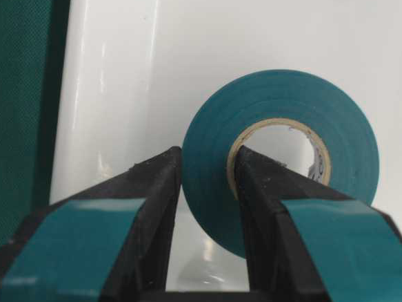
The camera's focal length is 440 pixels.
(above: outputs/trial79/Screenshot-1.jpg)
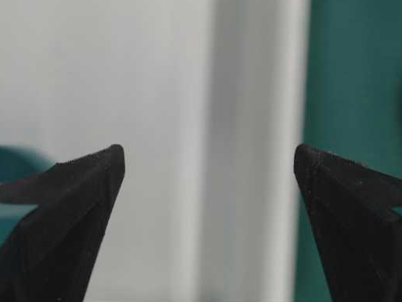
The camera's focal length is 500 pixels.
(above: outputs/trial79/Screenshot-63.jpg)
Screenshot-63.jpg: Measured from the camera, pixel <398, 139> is 22.9 centimetres away.
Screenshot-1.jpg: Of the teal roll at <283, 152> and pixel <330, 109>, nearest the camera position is pixel <330, 109>.
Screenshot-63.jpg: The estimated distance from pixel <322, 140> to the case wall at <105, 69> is 10.9 centimetres.
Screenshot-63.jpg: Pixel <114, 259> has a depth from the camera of 23.8 centimetres.
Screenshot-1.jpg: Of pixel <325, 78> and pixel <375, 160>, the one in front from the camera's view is pixel <375, 160>.
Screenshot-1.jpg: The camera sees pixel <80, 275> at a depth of 7.3 centimetres.
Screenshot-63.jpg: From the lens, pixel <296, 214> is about 23.1 centimetres away.
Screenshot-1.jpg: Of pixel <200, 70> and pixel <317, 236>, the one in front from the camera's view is pixel <317, 236>.
